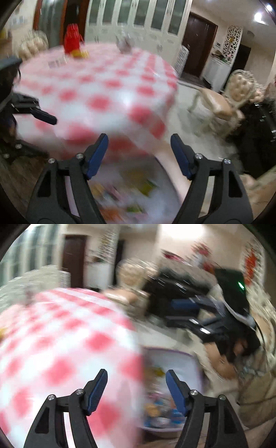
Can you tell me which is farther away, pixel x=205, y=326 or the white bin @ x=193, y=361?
white bin @ x=193, y=361

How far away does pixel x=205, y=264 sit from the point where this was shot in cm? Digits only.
107.8

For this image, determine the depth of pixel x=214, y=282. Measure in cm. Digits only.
112.5

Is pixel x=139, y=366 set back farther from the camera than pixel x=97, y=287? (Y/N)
N

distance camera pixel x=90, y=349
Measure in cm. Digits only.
20.9

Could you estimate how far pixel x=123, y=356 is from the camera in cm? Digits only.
20.8

